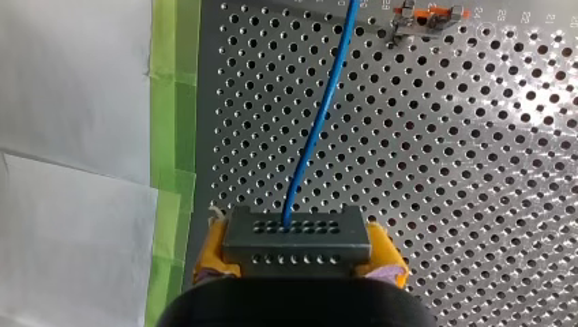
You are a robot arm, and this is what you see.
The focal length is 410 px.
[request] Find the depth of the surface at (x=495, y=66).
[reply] 371 mm
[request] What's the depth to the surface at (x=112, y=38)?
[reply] 421 mm
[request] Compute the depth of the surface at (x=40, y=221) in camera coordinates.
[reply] 503 mm
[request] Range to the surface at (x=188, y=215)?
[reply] 457 mm
